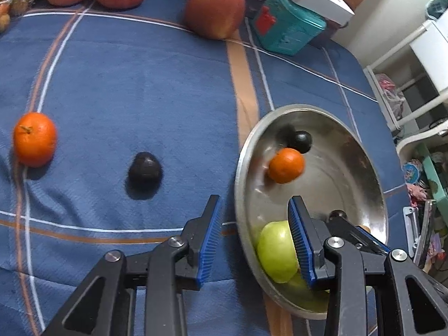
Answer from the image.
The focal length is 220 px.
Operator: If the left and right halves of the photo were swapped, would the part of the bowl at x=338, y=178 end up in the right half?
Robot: no
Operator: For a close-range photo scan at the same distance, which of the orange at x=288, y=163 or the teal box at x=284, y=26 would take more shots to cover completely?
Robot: the teal box
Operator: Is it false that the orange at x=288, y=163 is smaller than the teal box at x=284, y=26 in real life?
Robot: no
